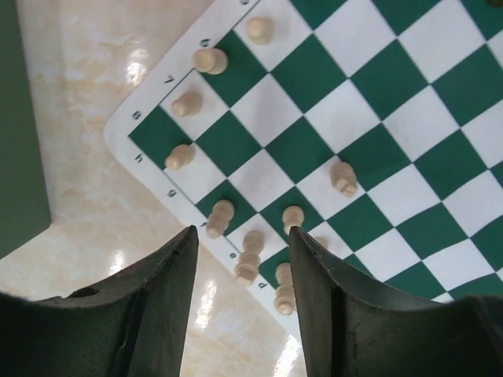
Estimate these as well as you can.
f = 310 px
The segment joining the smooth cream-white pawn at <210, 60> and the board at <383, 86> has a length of four inches.
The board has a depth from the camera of eight inches.
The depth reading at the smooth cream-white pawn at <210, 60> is seven inches.
